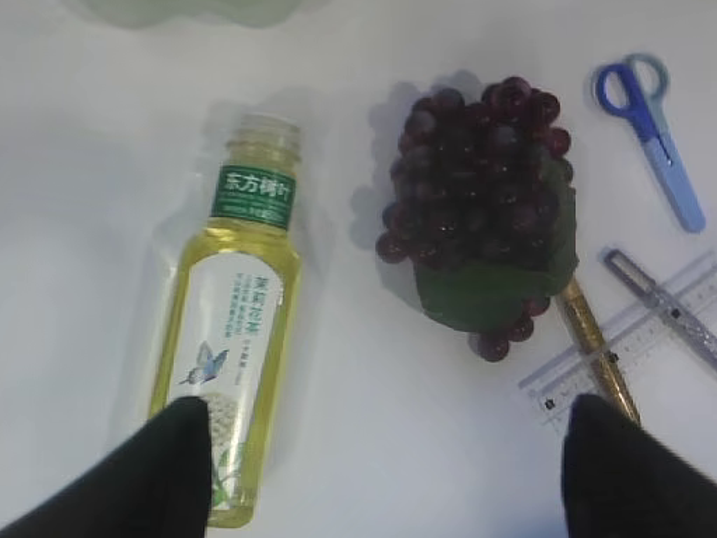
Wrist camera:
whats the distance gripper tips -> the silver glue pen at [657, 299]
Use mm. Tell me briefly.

About 356 millimetres.

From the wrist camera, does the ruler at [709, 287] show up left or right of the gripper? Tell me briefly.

The answer is right.

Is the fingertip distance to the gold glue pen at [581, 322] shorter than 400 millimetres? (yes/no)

Yes.

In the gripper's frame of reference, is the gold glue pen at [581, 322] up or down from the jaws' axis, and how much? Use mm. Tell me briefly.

The gripper should go 112 millimetres down.

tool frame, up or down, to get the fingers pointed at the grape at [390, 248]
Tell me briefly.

It's down.

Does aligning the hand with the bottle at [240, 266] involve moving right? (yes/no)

No.

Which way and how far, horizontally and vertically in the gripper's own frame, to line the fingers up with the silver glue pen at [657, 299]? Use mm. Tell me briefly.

You'd move 171 millimetres to the right and 104 millimetres down.

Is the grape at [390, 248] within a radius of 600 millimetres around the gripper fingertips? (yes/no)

Yes.

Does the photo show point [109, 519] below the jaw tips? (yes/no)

Yes.

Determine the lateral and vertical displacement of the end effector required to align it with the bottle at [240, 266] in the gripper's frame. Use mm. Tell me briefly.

Move 68 millimetres to the left and 48 millimetres down.

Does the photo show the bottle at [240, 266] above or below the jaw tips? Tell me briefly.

In the photo, the bottle at [240, 266] is above the jaw tips.

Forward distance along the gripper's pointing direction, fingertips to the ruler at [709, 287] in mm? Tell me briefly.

Something like 308 millimetres.

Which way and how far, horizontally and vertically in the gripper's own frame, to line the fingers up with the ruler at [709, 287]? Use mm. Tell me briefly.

Go 209 millimetres to the right and 102 millimetres down.

